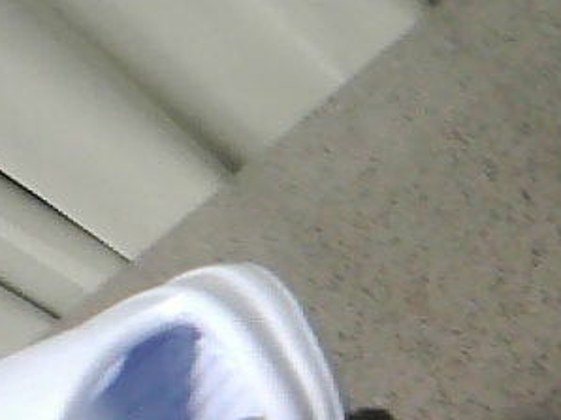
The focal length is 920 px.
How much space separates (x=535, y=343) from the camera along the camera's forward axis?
330mm

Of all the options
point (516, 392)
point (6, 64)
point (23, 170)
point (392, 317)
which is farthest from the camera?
point (23, 170)

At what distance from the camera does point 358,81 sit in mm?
548

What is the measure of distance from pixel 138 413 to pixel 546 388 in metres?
0.211

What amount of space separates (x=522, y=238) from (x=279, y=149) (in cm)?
22.8

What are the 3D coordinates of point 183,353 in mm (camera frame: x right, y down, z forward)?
(-15, 22, 139)

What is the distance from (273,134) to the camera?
0.590 meters

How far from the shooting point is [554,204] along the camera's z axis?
1.204 feet

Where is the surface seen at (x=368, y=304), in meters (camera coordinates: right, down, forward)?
(0.040, 0.043, 0.414)

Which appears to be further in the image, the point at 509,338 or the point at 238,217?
the point at 238,217

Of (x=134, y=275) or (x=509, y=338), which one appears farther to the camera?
(x=134, y=275)

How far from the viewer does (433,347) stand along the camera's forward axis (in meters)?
0.367

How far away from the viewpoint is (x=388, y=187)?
0.460 meters

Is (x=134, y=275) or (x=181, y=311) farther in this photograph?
(x=134, y=275)

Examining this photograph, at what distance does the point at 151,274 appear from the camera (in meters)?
0.591

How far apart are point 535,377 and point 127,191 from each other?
0.339m

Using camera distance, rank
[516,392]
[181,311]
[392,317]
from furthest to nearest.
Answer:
[392,317] → [516,392] → [181,311]

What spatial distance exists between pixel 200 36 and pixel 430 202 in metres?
0.202

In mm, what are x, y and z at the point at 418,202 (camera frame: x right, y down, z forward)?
(66, -4, 434)

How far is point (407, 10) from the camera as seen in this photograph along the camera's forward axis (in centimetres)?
53.9

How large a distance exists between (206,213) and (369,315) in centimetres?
20.5

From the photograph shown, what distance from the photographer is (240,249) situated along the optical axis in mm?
529
